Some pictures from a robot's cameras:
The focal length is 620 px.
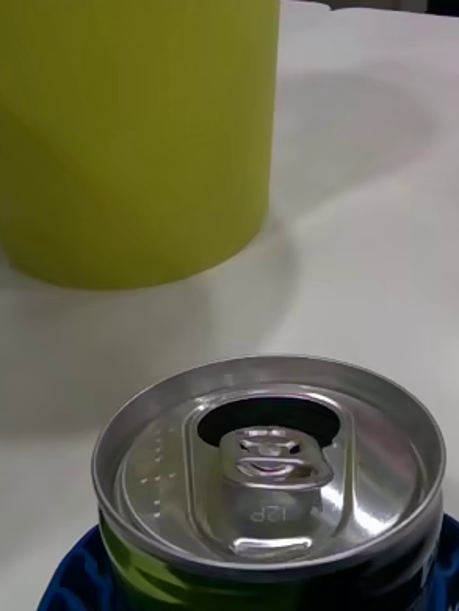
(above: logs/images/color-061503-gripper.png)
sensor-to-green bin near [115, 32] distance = 23 centimetres
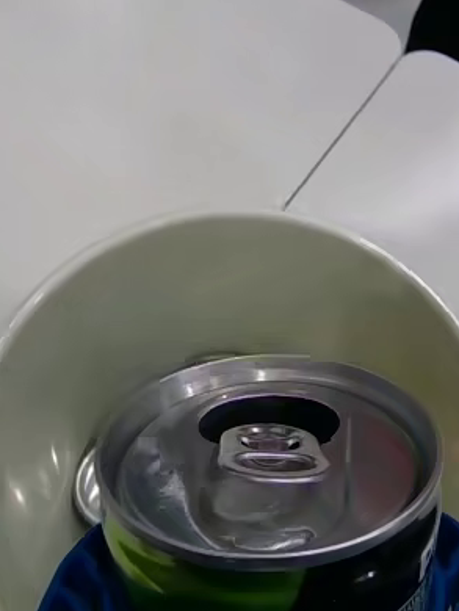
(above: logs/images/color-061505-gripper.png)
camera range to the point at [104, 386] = 34 centimetres
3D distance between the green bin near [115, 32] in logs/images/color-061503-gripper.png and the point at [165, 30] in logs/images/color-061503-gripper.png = 2 centimetres
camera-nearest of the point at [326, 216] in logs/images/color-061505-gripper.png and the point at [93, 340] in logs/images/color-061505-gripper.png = The point at [93, 340] in logs/images/color-061505-gripper.png
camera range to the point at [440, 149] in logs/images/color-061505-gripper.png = 58 centimetres
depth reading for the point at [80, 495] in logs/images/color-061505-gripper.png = 33 centimetres
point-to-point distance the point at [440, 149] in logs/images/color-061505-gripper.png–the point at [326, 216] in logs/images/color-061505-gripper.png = 14 centimetres
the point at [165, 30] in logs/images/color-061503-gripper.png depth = 24 centimetres
